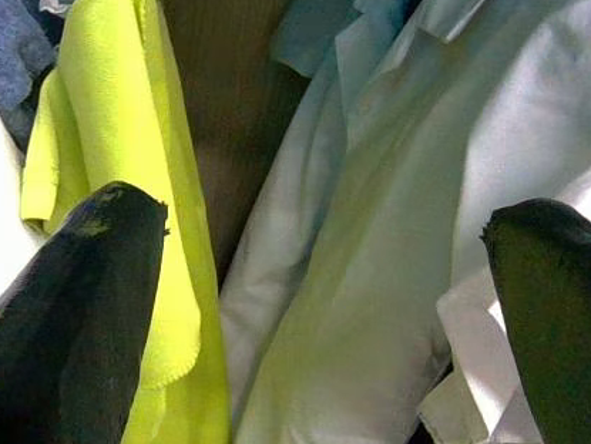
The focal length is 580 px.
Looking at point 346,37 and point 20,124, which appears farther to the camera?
point 346,37

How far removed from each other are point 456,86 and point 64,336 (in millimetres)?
253

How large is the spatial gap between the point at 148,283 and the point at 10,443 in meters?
0.04

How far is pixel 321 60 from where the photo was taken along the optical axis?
0.48m

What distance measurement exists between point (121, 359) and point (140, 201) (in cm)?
2.5

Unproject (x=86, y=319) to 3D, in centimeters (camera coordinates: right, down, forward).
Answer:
(-2.4, 1.1, 6.6)

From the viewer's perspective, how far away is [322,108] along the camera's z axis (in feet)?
1.52

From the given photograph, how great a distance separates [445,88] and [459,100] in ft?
0.06

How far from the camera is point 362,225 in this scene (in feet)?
1.15

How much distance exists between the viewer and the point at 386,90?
0.36m

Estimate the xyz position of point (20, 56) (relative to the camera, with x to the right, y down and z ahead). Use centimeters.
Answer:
(-10.0, -6.0, 20.3)

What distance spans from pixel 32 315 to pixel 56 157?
0.556ft

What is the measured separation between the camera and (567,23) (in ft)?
0.72

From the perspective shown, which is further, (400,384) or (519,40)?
(400,384)

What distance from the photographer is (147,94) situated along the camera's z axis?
7.32 inches

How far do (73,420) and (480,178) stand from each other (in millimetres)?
199

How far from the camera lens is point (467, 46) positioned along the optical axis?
0.28 m

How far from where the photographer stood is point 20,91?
0.20 metres

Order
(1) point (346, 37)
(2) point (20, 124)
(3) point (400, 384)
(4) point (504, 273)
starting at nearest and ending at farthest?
(4) point (504, 273)
(2) point (20, 124)
(3) point (400, 384)
(1) point (346, 37)

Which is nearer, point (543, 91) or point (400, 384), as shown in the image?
point (543, 91)

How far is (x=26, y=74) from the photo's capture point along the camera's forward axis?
20.5 cm

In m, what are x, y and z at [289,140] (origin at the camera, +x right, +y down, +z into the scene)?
(-0.005, -0.072, 0.505)

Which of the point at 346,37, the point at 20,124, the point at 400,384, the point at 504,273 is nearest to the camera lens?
the point at 504,273
